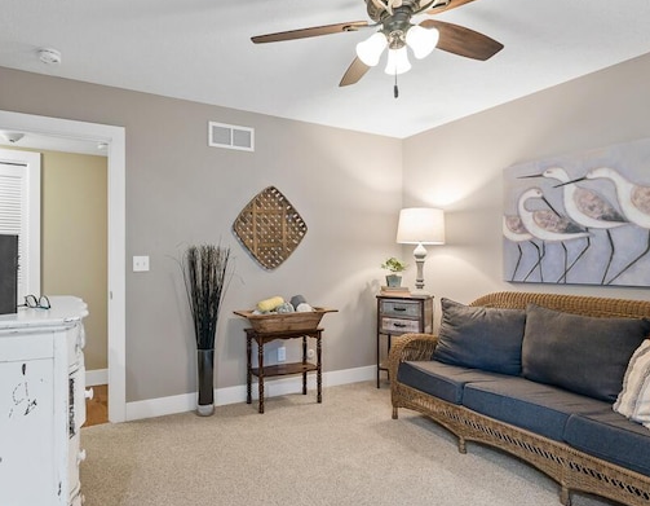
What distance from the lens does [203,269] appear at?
363 centimetres

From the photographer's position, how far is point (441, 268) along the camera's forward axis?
4324mm

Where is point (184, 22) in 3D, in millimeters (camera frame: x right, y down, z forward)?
(-741, -1209, 2518)

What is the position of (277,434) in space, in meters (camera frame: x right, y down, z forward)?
(-0.32, 1.22, 3.18)

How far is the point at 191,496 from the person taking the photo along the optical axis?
7.70 ft

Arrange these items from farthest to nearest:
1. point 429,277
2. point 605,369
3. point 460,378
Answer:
1. point 429,277
2. point 460,378
3. point 605,369

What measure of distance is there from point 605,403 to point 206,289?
8.75 ft

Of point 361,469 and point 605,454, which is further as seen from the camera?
point 361,469

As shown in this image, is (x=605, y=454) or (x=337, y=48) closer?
(x=605, y=454)

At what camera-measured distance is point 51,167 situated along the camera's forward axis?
14.4ft

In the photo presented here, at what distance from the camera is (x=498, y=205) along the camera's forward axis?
3.78 metres

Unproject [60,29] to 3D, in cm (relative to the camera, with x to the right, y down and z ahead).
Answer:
(-143, -121, 260)

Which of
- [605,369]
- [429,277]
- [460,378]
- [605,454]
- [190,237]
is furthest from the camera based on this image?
[429,277]

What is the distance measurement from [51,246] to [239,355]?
2101 mm

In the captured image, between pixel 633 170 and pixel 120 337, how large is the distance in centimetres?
357

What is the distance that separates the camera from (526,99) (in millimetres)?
3557

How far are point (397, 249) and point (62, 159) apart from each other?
330 centimetres

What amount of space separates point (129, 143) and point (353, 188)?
2.00 m

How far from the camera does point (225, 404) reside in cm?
380

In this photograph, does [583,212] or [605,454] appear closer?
[605,454]

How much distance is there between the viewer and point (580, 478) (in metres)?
2.19

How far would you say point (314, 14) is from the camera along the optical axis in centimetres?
245

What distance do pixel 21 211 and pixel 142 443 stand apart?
2522 millimetres
